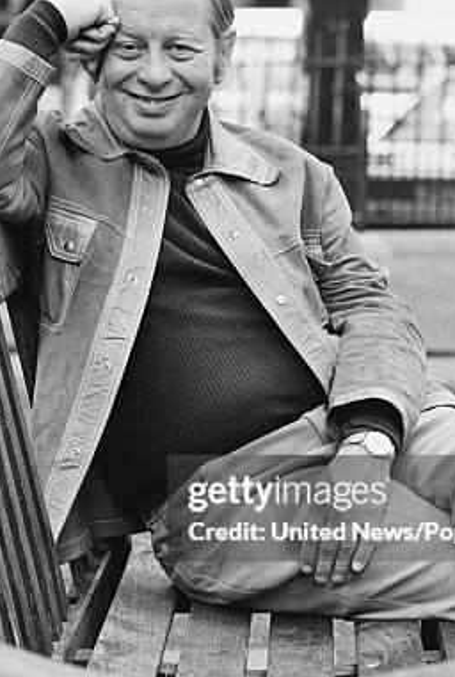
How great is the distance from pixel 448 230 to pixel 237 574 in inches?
223

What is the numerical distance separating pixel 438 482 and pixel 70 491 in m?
0.62

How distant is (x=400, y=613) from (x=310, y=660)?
222 mm

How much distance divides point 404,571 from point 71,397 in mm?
623

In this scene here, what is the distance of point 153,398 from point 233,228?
0.34 m

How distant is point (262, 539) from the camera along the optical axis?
3.12 m

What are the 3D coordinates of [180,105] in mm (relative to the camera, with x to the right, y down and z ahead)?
(-81, -402, 3274)

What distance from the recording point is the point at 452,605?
10.2 feet

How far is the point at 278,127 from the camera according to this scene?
361 inches

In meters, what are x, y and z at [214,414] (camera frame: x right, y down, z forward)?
(-0.02, 0.13, 3.18)

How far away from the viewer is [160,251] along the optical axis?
3.25m

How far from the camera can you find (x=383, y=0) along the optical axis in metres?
18.7

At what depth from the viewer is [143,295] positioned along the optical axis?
10.5 feet

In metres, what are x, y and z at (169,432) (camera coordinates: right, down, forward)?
(-0.10, 0.16, 3.19)

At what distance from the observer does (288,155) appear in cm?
348

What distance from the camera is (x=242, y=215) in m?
3.33

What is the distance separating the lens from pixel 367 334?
10.8ft

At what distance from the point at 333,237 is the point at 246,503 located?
0.60 m
